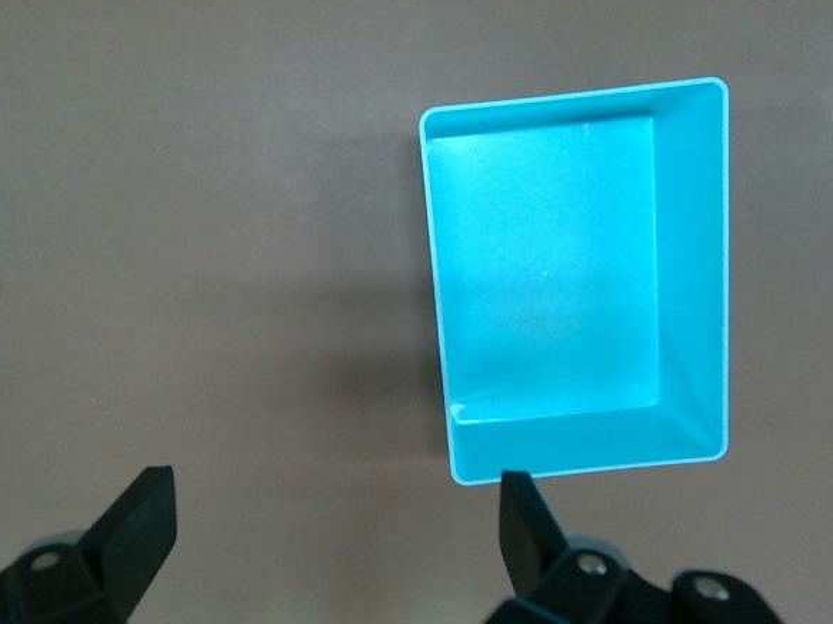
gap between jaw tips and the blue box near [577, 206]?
446mm.
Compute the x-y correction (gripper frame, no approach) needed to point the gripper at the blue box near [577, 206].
Right: 208mm / up: 91mm.
